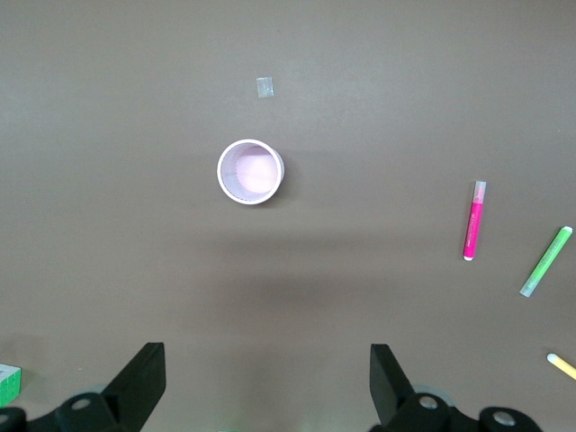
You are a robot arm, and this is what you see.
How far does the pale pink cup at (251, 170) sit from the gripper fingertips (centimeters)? 43.8
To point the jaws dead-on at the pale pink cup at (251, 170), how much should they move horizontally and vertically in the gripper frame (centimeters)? 5.5 left; 10.7 up
